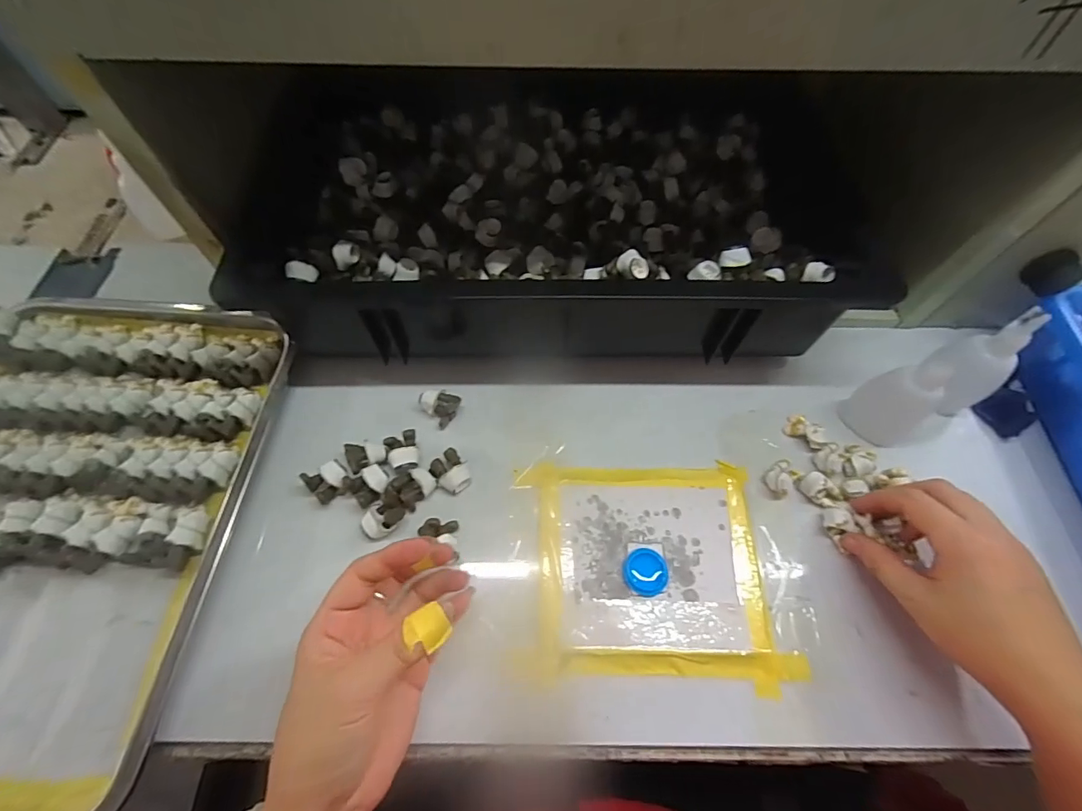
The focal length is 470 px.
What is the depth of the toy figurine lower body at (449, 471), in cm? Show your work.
Edges: (436, 457), (460, 492)
Actual span ~ 3.1 cm
Span in pixels = sqrt((460 - 436)**2 + (492 - 457)**2) = 42 px
Depth = focal length * actual span / span in pixels = 470 * 3.1 / 42 = 34.7 cm
